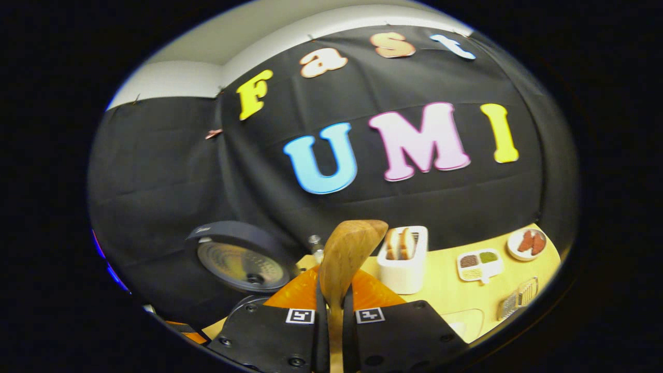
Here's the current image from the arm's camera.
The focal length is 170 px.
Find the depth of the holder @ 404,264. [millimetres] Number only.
353

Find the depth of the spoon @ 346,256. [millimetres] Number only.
85

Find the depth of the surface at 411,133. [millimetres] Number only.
554

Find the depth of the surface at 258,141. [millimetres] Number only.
877

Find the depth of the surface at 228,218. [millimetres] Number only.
1013

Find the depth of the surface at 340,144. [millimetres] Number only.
640

